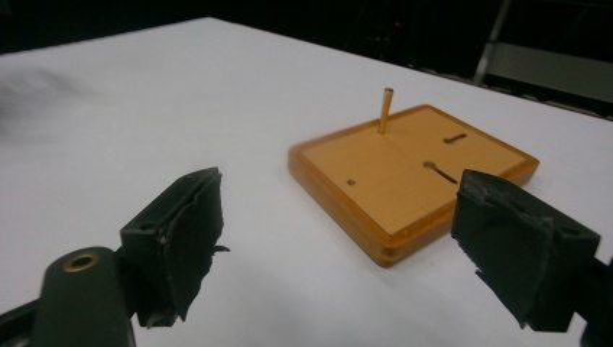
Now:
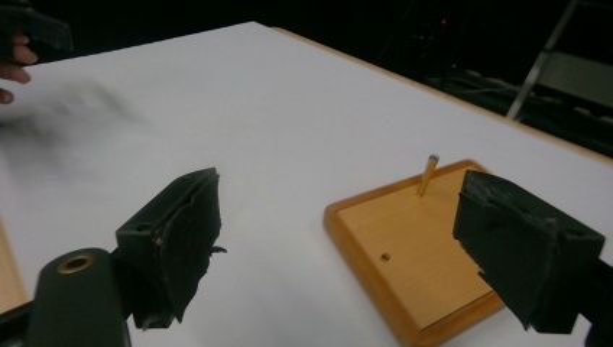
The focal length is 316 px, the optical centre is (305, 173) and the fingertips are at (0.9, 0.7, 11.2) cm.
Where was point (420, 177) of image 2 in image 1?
[380, 120]
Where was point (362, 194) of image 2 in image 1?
[324, 136]
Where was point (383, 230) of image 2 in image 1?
[347, 163]
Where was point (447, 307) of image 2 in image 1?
[413, 216]
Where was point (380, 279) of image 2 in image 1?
[348, 200]
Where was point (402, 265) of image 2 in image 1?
[367, 187]
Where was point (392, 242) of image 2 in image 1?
[356, 171]
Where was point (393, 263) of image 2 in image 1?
[359, 187]
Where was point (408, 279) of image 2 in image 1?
[374, 198]
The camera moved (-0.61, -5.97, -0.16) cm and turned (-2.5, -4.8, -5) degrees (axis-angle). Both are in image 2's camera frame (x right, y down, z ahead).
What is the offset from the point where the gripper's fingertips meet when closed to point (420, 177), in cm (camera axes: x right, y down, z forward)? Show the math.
In image 1: (380, 120)
Lens distortion: small
With the camera's turn undone = (380, 120) rotated by (2.5, 4.8, 5) degrees = (414, 112)
Disparity in y = 112 − 177 = -65 px
Pixels from centre = 112 − 173 = -61 px
Depth = (focal length × move down − pixels from centre × move ahead) / disparity = (316 × (-5.97) − (-61) × (-0.16)) / (-65) = (-1886.52 − 9.76) / (-65) = -1896.28 / (-65) = 29.2 cm
Right of the camera = (x − centre x) × depth / focal length = (420 − 305) × 29.2 / 316 = 10.6 cm
Down from the camera = (y − centre y) × depth / focal length = (177 − 173) × 29.2 / 316 = 0.4 cm
Offset = (right, down, depth) − fingertips = (10.6, 0.4, 29.2) − (0.9, 0.7, 11.2) = (9.7, -0.3, 18.0) cm
Is that point where the fingertips would close? no
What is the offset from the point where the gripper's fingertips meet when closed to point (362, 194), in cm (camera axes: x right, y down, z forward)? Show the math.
In image 1: (324, 136)
Lens distortion: small
With the camera's turn undone = (324, 136) rotated by (2.5, 4.8, 5) degrees = (355, 125)
Disparity in y = 125 − 194 = -69 px
Pixels from centre = 125 − 173 = -48 px
Depth = (focal length × move down − pixels from centre × move ahead) / disparity = (316 × (-5.97) − (-48) × (-0.16)) / (-69) = (-1886.52 − 7.68) / (-69) = -1894.2 / (-69) = 27.5 cm
Right of the camera = (x − centre x) × depth / focal length = (362 − 305) × 27.5 / 316 = 5.0 cm
Down from the camera = (y − centre y) × depth / focal length = (194 − 173) × 27.5 / 316 = 1.8 cm
Offset = (right, down, depth) − fingertips = (5.0, 1.8, 27.5) − (0.9, 0.7, 11.2) = (4.1, 1.1, 16.3) cm
Is that point where the fingertips would close? no
